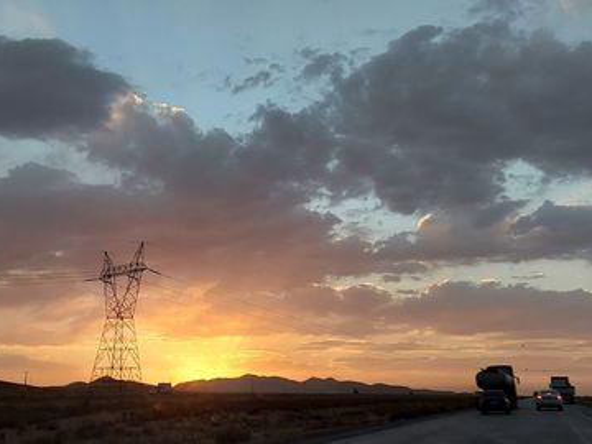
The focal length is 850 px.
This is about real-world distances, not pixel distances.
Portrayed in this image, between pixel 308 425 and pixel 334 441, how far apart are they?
719 inches

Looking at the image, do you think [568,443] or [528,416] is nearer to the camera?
[568,443]

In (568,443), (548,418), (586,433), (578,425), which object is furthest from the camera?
(548,418)

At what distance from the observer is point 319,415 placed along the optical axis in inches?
2654

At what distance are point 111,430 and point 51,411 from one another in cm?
3437

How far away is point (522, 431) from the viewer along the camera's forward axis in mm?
38235

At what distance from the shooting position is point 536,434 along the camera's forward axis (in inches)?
1413

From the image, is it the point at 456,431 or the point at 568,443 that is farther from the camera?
the point at 456,431

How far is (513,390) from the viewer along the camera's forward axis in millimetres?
74478

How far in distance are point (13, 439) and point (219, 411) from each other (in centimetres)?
2979

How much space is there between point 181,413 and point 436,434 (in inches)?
1447

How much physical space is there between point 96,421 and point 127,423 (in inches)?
218

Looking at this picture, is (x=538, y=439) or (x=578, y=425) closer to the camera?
(x=538, y=439)

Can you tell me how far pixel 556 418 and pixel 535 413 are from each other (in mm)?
10248

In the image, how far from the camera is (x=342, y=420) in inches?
2304

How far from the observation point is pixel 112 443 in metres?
35.5

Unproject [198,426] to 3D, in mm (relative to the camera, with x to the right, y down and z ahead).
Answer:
(-5621, 11797, 48764)

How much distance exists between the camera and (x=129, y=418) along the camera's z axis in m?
60.4

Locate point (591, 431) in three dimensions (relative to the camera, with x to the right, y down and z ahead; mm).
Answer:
(13676, 9742, 39253)

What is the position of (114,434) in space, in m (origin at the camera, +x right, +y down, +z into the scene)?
(-8.97, 10.55, 41.93)

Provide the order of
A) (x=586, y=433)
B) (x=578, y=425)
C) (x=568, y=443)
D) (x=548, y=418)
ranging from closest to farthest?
(x=568, y=443), (x=586, y=433), (x=578, y=425), (x=548, y=418)

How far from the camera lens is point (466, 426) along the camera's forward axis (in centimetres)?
4362

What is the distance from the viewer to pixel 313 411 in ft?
246
